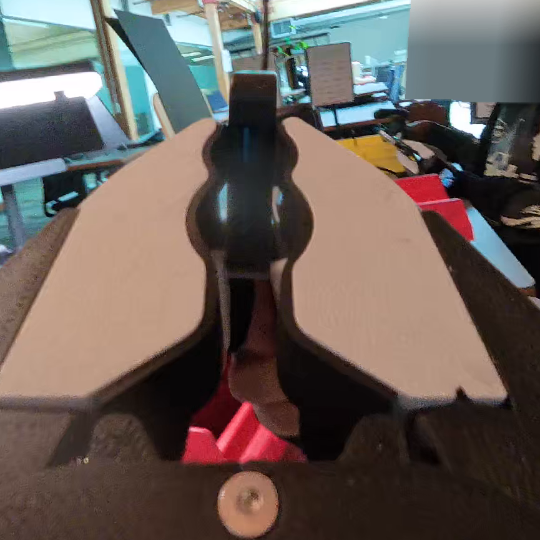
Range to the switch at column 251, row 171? Around 125 millimetres.
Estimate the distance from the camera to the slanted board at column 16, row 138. Around 532 millimetres.
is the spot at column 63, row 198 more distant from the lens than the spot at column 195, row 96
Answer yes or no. Yes.
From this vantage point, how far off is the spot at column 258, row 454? Around 459 millimetres.
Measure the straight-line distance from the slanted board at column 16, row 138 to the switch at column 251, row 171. Around 509 millimetres.
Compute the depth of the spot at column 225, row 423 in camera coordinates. Around 572 millimetres.
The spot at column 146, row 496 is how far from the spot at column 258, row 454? Around 419 millimetres.
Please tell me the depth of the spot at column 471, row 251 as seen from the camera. Around 89 millimetres.
